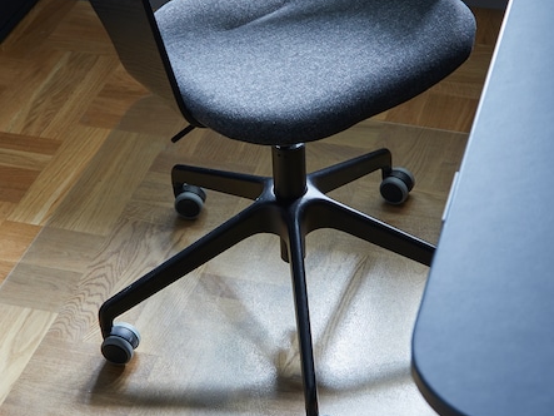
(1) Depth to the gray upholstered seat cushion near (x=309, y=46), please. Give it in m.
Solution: 2.35 metres.
